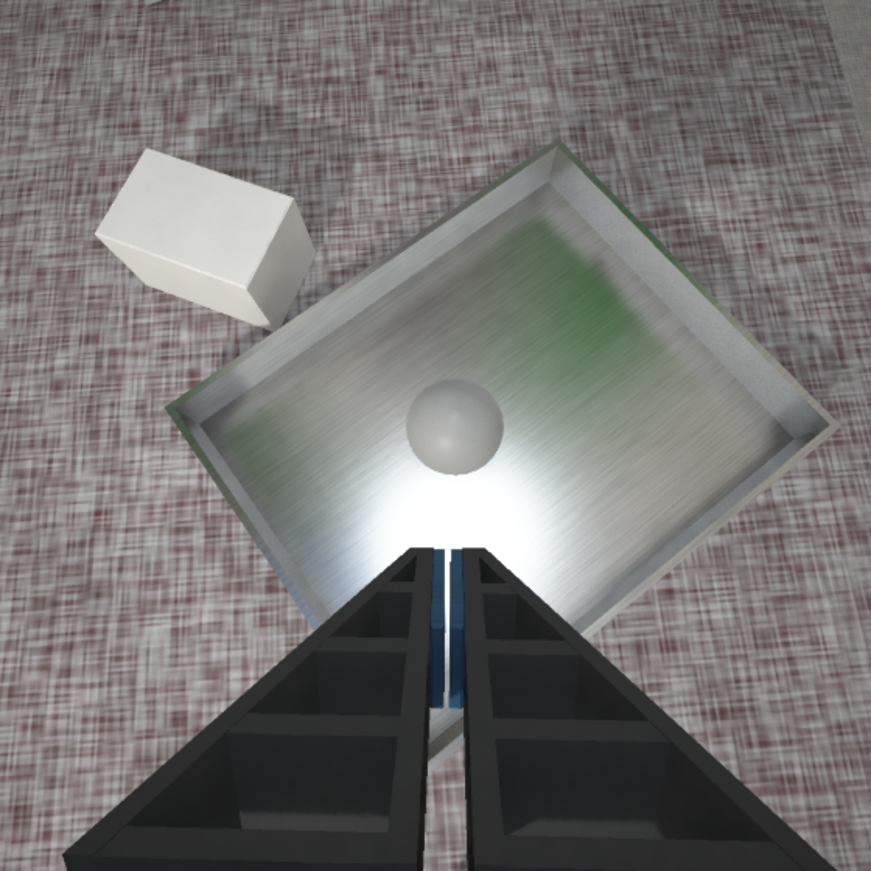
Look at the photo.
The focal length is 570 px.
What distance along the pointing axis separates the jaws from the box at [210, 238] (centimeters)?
14.6 cm
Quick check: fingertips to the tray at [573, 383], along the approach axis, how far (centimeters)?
15.4 cm
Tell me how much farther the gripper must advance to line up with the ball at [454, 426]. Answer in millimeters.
104 mm
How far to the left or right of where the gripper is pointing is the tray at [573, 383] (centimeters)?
Right: 5.6 cm
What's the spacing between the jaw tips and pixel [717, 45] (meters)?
0.338 m
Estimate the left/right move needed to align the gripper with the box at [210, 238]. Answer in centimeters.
Left: 9.8 cm
